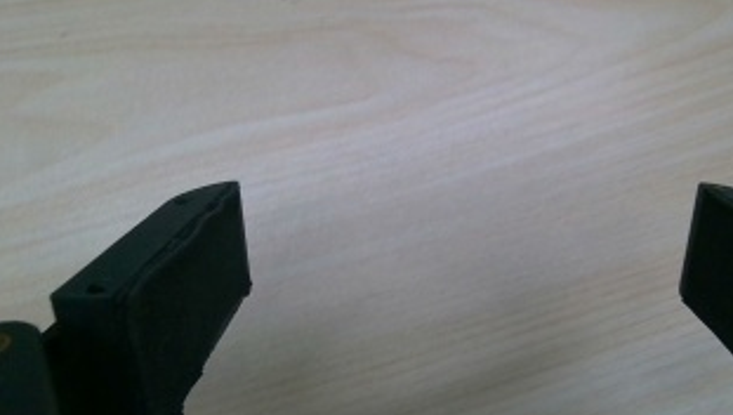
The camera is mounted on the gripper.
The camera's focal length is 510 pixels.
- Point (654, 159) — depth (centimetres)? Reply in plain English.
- Point (654, 159) is at a depth of 13.9 centimetres.
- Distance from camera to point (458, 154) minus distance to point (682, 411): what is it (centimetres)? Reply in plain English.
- Point (458, 154) is more remote from the camera than point (682, 411) by 2.8 centimetres.
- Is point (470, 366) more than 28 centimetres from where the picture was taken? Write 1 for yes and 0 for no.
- 0
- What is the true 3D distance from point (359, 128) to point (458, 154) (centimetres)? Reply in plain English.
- The real-world distance between point (359, 128) and point (458, 154) is approximately 2.9 centimetres.
